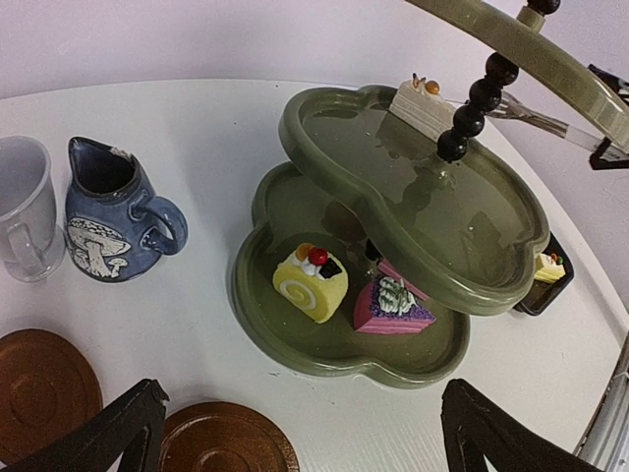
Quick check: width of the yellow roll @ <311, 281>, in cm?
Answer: 5.7 cm
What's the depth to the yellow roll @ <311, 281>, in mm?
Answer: 256 mm
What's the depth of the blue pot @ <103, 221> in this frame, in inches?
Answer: 8.2 in
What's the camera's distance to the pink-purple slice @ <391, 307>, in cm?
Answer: 27.8 cm
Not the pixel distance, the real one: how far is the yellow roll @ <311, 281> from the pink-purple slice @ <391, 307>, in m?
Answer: 0.078 m
